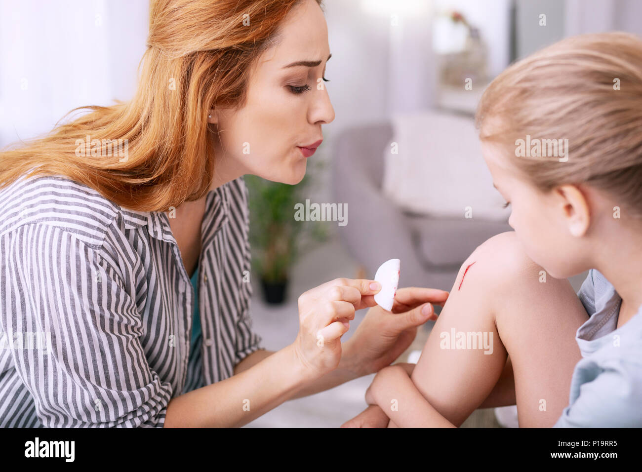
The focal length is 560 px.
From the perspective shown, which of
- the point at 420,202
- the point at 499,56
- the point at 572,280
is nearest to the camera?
the point at 572,280

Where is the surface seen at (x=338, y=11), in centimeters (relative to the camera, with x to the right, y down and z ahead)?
(11, -135, 338)

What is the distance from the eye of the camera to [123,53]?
86.0 inches

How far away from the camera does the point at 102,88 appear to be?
218 cm

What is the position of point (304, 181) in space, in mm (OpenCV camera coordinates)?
(-78, -263, 2736)

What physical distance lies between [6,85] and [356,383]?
167cm

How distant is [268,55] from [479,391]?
0.60 metres

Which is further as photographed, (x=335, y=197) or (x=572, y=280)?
(x=335, y=197)

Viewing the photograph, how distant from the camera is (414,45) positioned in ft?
10.7

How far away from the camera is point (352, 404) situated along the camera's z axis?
1.97m

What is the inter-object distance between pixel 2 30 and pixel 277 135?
160 centimetres

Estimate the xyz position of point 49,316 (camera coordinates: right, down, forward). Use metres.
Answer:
(-0.37, 0.11, 0.76)

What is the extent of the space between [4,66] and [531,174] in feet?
6.70

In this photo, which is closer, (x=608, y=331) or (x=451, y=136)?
(x=608, y=331)

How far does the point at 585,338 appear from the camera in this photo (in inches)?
29.2

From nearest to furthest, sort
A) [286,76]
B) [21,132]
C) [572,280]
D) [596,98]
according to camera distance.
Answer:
[596,98]
[286,76]
[572,280]
[21,132]

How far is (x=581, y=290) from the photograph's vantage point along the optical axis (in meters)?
0.85

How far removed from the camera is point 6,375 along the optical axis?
2.82 feet

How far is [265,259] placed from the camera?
2775mm

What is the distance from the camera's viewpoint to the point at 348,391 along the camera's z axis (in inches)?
80.3

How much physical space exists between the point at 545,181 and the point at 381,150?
216 cm

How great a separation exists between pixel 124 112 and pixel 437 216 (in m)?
1.76

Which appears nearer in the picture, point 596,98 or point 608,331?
point 596,98
